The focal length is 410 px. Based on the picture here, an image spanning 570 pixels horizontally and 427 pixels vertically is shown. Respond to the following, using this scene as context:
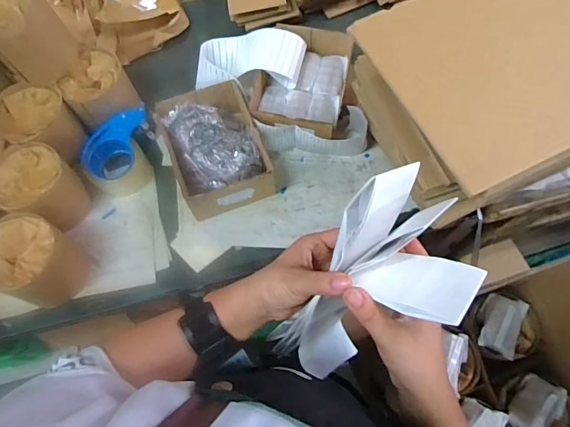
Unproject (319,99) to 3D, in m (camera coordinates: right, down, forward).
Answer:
(0.064, -0.211, 0.759)

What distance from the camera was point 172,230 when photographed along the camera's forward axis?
712 mm

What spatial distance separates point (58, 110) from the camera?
0.705 meters

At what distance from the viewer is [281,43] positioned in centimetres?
74.0

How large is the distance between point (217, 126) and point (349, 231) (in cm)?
43.8

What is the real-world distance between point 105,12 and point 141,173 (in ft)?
1.234

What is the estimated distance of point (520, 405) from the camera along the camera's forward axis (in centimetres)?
67.8

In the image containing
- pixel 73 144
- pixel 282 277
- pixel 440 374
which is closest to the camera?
pixel 440 374

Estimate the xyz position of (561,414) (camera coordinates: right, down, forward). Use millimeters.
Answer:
(448, 325, 666)

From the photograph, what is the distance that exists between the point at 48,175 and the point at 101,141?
106 millimetres

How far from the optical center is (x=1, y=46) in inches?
25.07

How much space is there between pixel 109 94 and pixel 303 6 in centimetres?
42.2

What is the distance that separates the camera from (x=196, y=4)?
90.7 centimetres

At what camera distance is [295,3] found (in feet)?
2.696

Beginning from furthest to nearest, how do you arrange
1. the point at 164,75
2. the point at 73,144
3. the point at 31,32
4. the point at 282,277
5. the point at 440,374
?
the point at 164,75
the point at 73,144
the point at 31,32
the point at 282,277
the point at 440,374

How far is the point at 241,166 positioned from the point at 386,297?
15.98 inches

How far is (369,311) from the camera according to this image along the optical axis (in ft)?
1.138

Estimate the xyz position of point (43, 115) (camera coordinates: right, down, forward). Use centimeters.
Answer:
(-41.5, -16.8, 70.7)

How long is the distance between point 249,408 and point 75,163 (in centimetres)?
64.7

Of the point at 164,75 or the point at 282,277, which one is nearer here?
the point at 282,277

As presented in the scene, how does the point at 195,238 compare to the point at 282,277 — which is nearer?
the point at 282,277

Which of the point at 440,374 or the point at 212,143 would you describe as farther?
the point at 212,143

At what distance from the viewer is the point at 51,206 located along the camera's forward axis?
661mm
